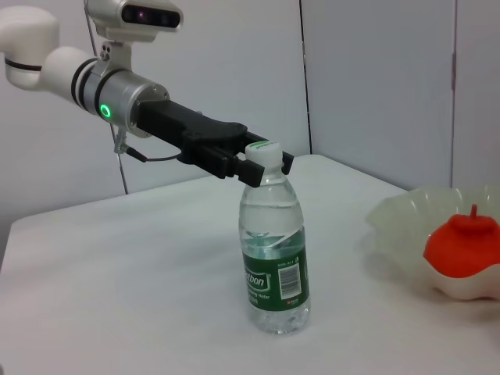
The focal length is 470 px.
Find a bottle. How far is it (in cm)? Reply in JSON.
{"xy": [271, 219], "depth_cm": 40.6}
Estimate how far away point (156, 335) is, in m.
0.470
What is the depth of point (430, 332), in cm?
42.9
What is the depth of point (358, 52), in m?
0.806
